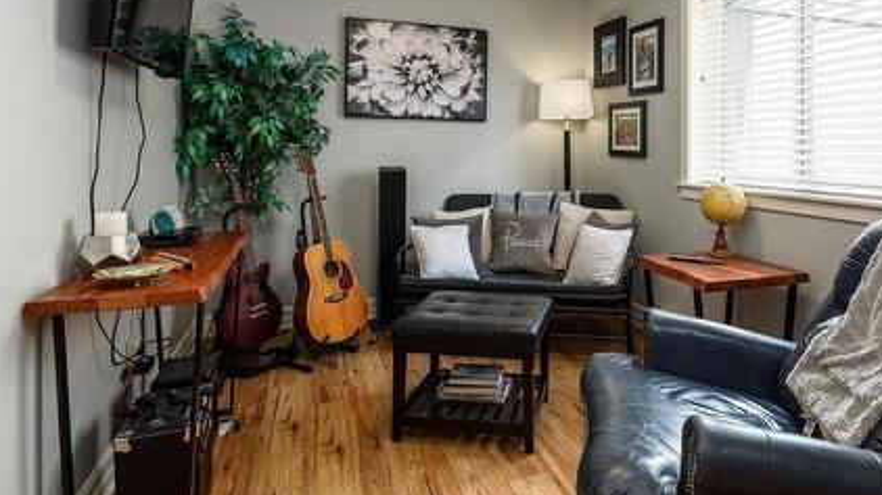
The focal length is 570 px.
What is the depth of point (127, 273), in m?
1.498
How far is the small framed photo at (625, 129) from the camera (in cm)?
378.1
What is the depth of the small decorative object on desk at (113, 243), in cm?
165.7
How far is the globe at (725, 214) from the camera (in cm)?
273.3
